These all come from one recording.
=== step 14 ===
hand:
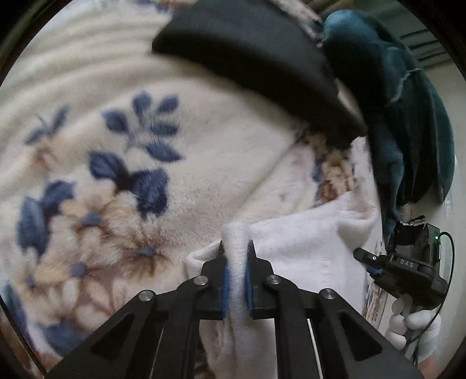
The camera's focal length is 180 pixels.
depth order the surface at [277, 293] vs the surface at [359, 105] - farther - The surface at [359, 105]
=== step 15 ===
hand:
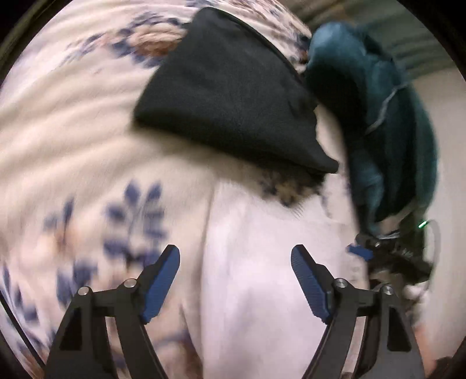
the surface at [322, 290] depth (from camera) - 6.8 cm
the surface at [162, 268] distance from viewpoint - 8.8 cm
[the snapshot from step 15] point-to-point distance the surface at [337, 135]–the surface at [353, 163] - 9.3 cm
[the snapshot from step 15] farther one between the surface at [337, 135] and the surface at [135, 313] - The surface at [337, 135]
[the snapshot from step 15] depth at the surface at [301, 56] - 39.5 cm
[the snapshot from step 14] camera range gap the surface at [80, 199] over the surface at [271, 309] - 2.2 cm
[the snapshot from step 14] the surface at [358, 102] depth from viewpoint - 38.9 cm
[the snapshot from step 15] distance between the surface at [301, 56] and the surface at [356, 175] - 40.1 cm
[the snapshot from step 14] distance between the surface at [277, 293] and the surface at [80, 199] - 12.5 cm
